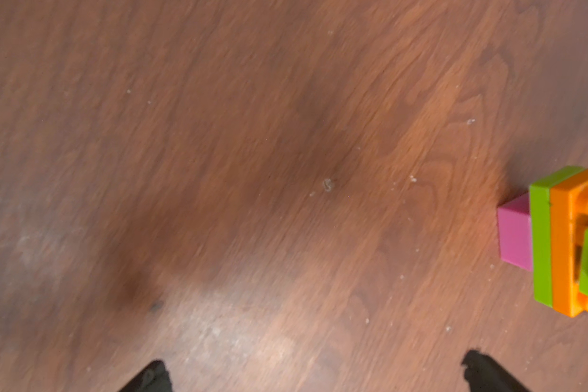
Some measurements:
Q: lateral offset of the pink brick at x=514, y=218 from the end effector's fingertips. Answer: Estimate: 10.5 cm right.
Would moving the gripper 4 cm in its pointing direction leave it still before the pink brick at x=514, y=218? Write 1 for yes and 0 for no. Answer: 1
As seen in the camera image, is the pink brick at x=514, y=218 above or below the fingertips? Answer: In the camera image, the pink brick at x=514, y=218 is above the fingertips.
